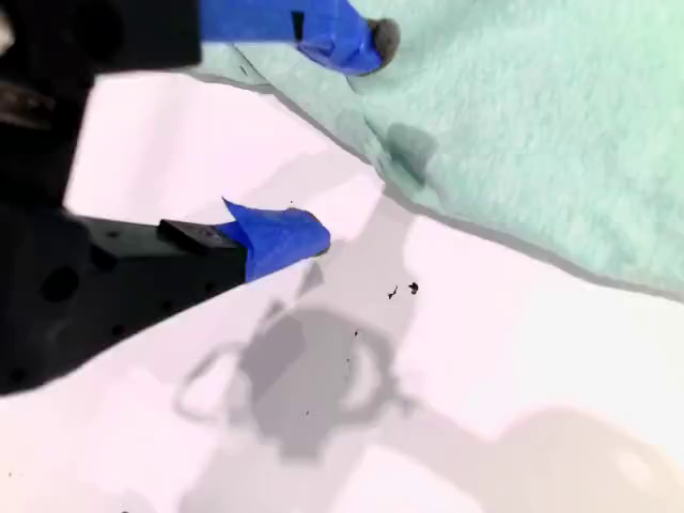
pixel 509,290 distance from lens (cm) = 13.2
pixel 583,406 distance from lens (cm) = 11.9
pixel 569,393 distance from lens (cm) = 12.1
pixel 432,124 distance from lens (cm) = 14.3
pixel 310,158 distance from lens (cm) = 16.7
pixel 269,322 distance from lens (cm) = 16.4
